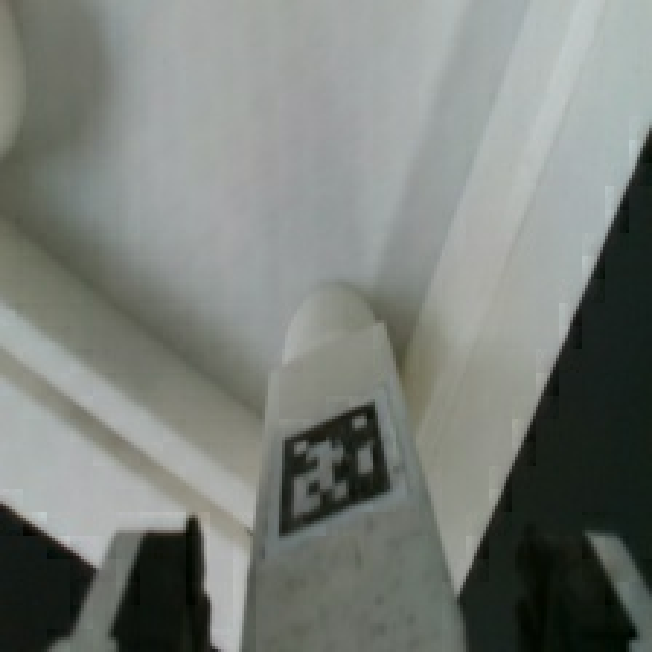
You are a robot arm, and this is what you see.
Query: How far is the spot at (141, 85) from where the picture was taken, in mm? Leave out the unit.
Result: 128
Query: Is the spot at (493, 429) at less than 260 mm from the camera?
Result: yes
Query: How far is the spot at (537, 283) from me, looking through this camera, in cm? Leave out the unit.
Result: 11.7
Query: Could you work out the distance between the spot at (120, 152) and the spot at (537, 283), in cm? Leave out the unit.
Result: 11.5
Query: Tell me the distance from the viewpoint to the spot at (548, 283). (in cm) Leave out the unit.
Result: 11.7
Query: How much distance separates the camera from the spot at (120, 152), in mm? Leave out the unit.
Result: 131
